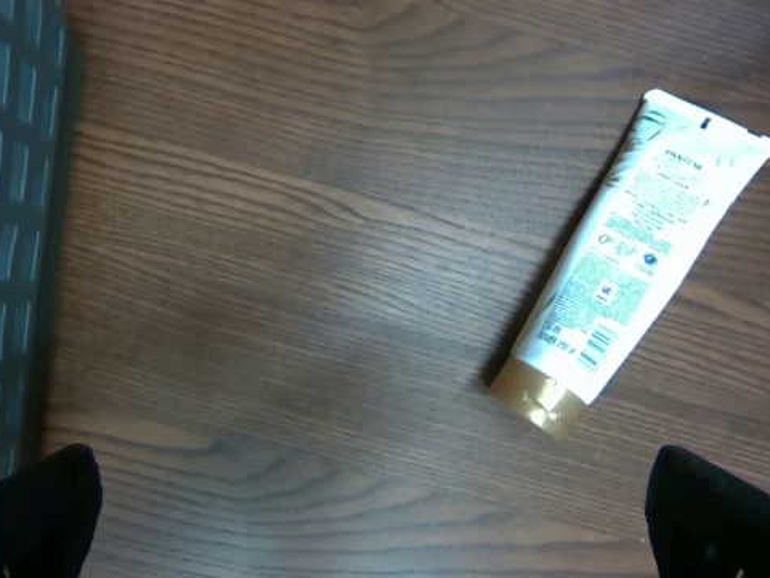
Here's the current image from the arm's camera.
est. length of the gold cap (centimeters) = 4.7
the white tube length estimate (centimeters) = 20.1
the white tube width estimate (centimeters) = 6.0
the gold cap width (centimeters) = 2.4
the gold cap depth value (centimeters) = 27.0
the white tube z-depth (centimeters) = 28.8
